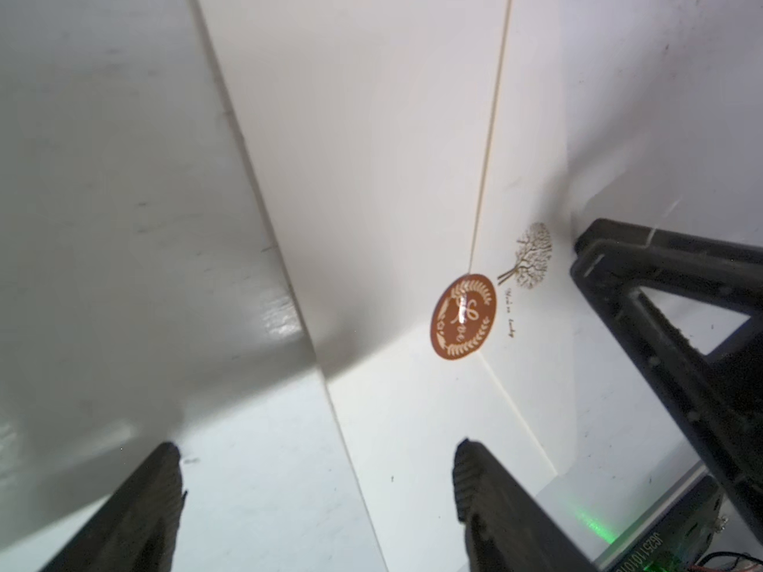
1. If the photo is revealed on screen with a downward wipe, which of the brown seal at pixel (464, 312) or the white envelope at pixel (367, 48) shows up first?
the white envelope
2. If y increases upward from the bottom of the image, is the y of the white envelope at pixel (367, 48) minus the y of the brown seal at pixel (464, 312) positive or negative?
positive
